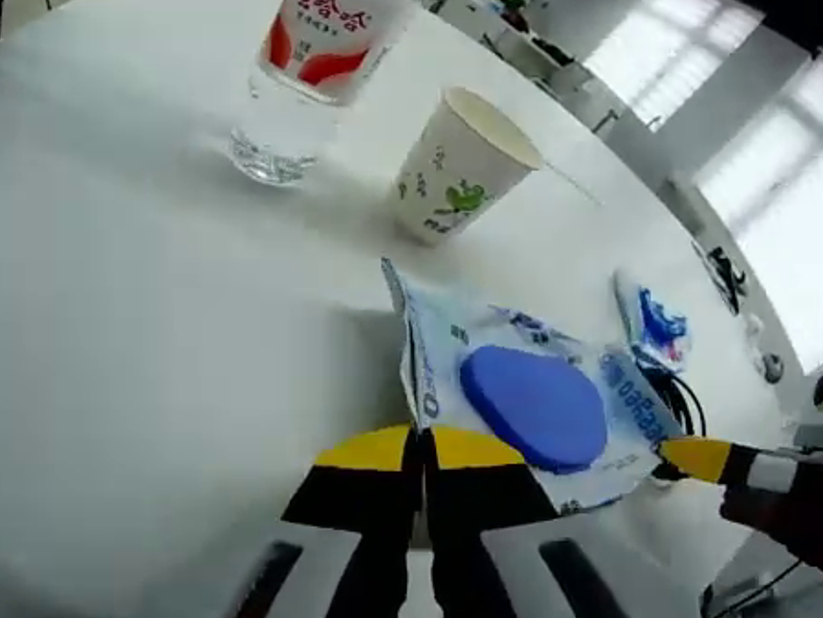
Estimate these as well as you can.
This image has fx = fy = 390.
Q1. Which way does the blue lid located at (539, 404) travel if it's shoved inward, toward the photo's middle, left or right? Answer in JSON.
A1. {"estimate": "left"}

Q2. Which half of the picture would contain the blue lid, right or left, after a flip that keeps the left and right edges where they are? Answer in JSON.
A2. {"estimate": "right"}

